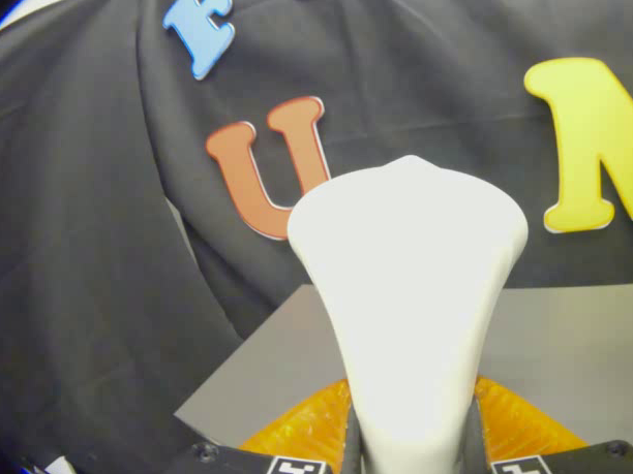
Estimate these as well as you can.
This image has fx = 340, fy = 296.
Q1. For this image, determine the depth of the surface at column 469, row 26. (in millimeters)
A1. 406mm

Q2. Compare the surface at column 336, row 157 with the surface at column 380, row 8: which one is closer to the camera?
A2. the surface at column 380, row 8

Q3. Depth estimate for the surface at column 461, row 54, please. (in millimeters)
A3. 431mm

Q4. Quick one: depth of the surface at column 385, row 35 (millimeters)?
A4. 474mm

